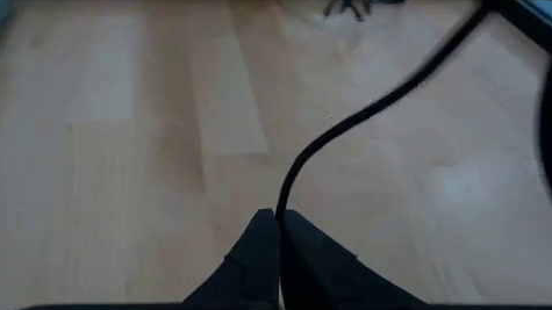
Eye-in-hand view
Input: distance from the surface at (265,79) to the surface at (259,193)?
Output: Roughly 0.113 m.
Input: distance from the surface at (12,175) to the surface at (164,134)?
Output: Roughly 0.092 m.
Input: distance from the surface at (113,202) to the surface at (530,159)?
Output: Roughly 0.277 m.
